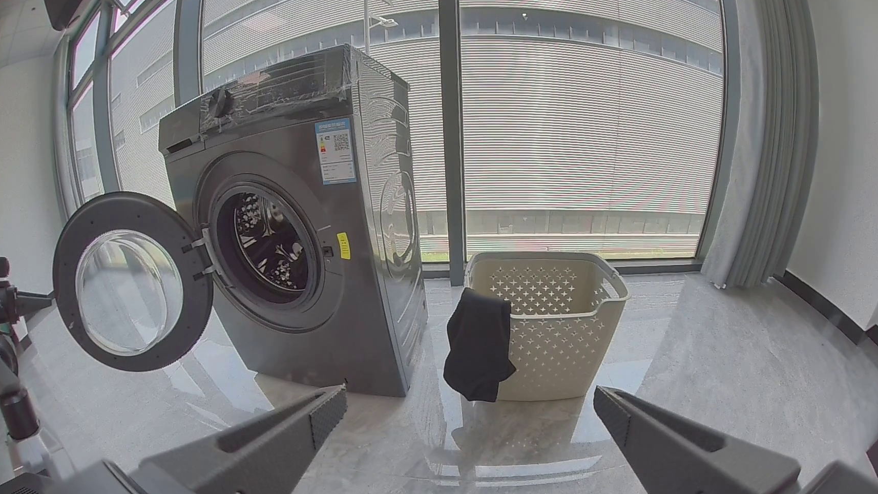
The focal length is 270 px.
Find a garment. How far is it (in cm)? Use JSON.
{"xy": [477, 345], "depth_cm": 53.9}
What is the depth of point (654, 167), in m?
1.130
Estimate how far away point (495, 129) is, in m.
1.091
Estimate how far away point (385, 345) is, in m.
0.593
